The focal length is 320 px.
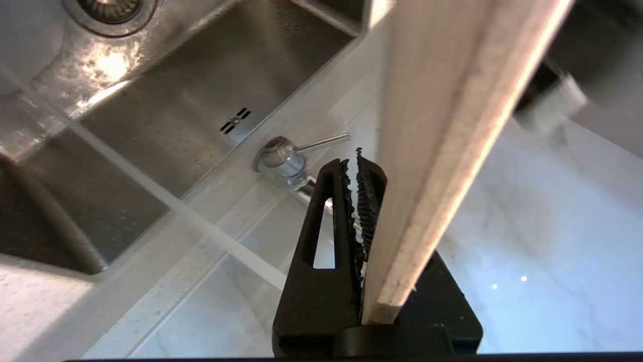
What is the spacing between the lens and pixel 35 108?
0.385 meters

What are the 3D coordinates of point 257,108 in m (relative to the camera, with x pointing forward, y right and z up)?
(0.458, -0.092, 0.106)

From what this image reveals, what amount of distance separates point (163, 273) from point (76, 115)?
0.242 m

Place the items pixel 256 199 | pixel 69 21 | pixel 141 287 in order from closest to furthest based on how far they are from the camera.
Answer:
pixel 69 21 < pixel 141 287 < pixel 256 199

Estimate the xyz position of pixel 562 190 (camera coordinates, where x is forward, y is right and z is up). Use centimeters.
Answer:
(54.7, 40.9, -1.2)

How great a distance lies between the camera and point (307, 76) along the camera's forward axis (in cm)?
48.1

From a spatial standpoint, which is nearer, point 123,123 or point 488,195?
point 123,123

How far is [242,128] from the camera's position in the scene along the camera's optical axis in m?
0.445

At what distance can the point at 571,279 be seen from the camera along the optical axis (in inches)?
19.24

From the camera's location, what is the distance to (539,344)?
44.8 cm

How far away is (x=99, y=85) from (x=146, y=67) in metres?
0.067

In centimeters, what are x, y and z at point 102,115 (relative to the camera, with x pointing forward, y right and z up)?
(43.6, -29.9, 9.2)

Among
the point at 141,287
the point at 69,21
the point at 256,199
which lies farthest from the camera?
the point at 256,199

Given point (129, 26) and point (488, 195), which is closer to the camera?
point (129, 26)

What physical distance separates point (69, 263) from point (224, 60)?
1.070ft

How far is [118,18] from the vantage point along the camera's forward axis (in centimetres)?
40.3

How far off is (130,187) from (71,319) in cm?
15.7

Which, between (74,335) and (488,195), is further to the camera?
(488,195)

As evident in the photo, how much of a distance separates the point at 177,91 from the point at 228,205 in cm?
17.8

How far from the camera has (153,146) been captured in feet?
1.398

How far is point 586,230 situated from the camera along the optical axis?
52.2 centimetres

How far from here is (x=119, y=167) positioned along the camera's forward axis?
0.413 meters

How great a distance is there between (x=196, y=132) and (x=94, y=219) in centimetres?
16.1
